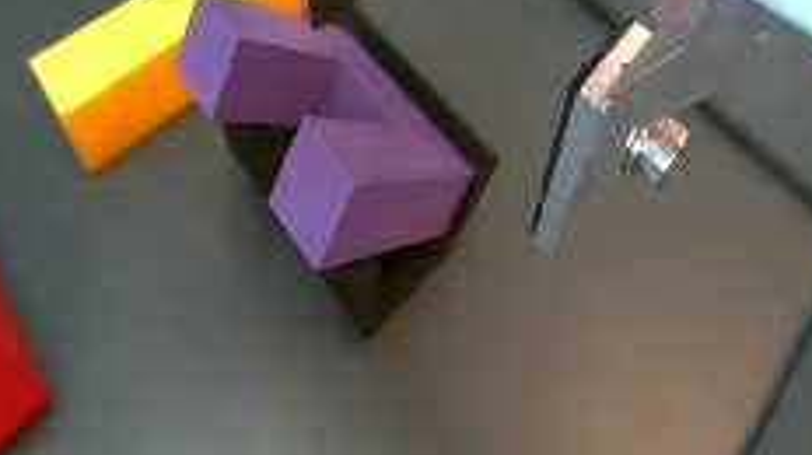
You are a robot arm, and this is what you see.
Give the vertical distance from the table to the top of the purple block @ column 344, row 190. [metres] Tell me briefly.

The top of the purple block @ column 344, row 190 is 0.093 m above the table.

